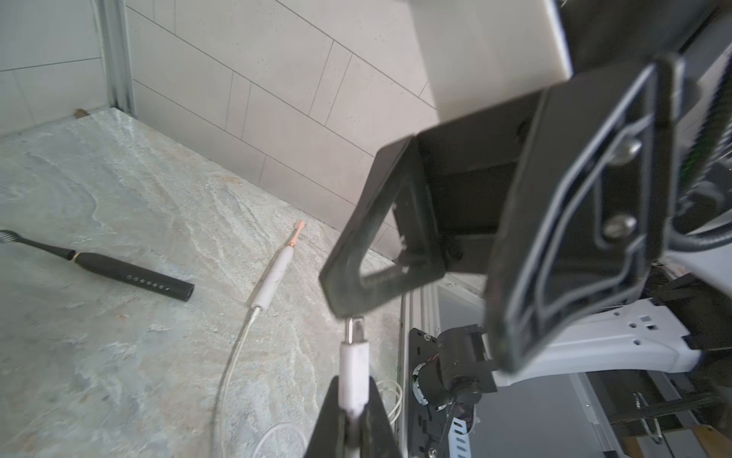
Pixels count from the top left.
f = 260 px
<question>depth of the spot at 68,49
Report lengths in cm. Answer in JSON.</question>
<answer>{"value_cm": 41.3}</answer>
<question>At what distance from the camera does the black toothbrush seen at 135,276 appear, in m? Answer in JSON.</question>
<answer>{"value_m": 0.327}</answer>
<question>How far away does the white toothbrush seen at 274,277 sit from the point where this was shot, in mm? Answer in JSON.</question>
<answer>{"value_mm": 418}</answer>
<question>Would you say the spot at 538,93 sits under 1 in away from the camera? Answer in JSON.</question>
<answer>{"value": false}</answer>
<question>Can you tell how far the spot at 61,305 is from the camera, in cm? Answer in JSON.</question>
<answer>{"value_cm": 29.1}</answer>
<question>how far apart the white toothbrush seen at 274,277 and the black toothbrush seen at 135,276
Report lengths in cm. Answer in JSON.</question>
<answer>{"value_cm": 17.5}</answer>
